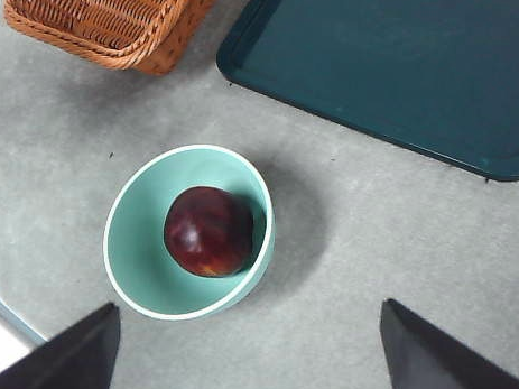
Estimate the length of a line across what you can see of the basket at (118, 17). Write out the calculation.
True size: about 19.4 cm
Edge pixels: (6, 1), (213, 1)
Size in the image = 213 - 6 = 207 px
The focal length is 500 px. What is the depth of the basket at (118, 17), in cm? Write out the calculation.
Distance = focal length * true size / size in the image = 500 * 19.4 / 207 = 46.9 cm
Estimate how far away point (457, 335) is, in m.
0.302
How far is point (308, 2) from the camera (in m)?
0.430
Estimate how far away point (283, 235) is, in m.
0.363
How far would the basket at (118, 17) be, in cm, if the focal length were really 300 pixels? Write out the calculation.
Distance = focal length * true size / size in the image = 300 * 19.4 / 207 = 28.1 cm
